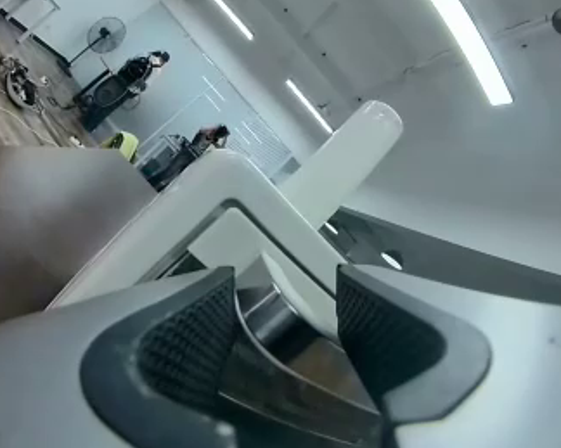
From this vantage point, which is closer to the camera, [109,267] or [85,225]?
[109,267]

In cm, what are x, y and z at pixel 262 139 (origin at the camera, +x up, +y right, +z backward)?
(153.1, -33.9, -457.5)

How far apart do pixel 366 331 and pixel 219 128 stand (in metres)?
3.758

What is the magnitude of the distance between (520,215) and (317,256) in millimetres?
2953

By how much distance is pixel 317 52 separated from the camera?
12.164 ft

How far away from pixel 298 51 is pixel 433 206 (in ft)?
11.140

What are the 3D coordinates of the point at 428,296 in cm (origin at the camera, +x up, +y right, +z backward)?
(-2.3, 4.2, -7.2)

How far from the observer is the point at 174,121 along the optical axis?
392.9 centimetres

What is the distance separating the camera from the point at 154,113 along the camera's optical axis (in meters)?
3.781

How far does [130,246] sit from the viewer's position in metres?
0.111

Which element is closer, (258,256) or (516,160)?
(258,256)

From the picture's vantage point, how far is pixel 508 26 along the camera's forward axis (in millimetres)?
1399

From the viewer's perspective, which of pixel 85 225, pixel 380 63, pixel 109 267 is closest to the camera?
pixel 109 267

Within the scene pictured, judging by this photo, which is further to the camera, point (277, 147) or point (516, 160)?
point (277, 147)

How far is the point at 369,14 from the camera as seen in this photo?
2.394 metres

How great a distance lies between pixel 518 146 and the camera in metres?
2.283

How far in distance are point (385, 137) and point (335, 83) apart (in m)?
4.600

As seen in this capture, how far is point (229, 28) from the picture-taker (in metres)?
3.929

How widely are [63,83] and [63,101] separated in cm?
69.6

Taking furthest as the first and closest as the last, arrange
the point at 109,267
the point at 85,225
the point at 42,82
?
1. the point at 42,82
2. the point at 85,225
3. the point at 109,267

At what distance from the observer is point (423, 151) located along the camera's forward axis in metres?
3.709

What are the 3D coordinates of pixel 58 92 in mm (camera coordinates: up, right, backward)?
(1468, -2884, -2444)

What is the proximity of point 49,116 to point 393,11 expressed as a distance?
3941 mm
